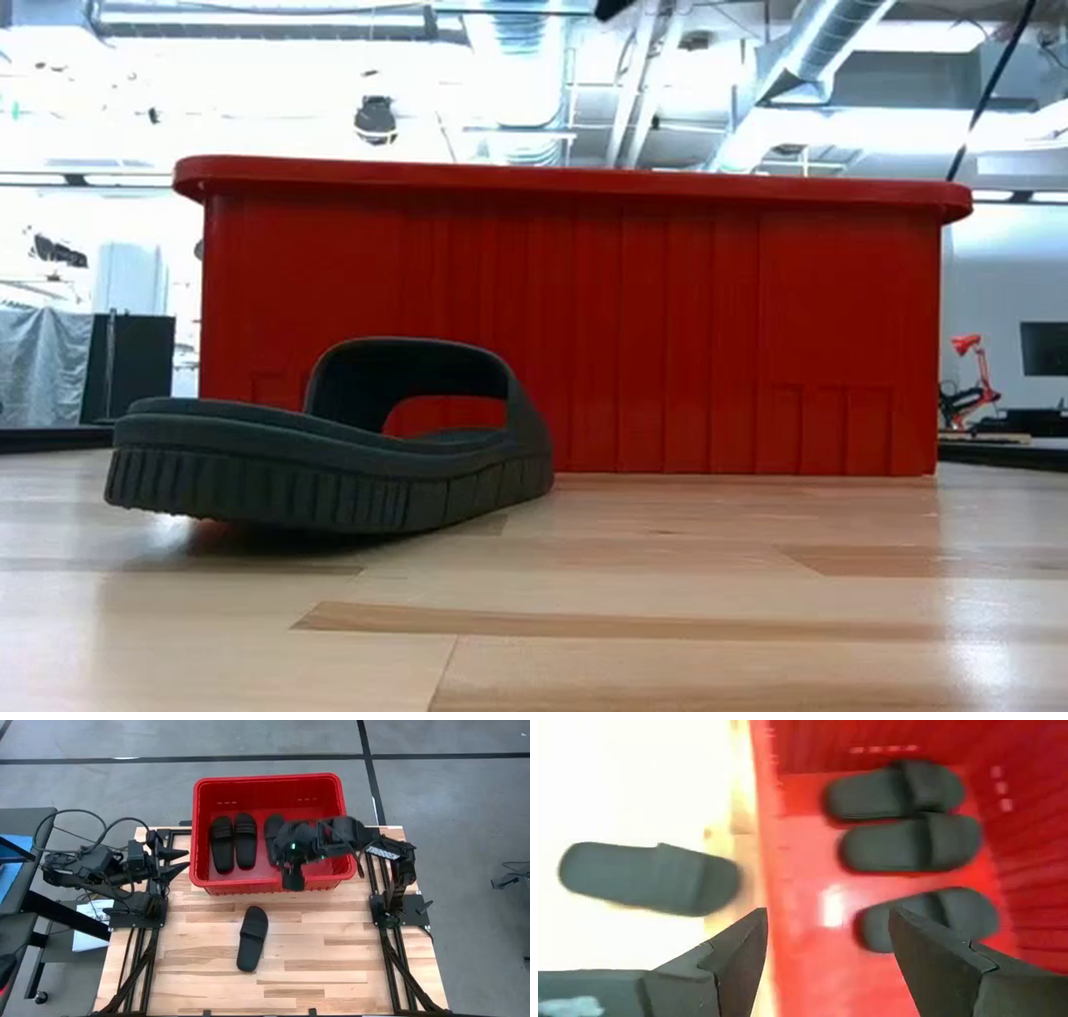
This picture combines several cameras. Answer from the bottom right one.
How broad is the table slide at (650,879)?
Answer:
Best guess: 0.083 metres.
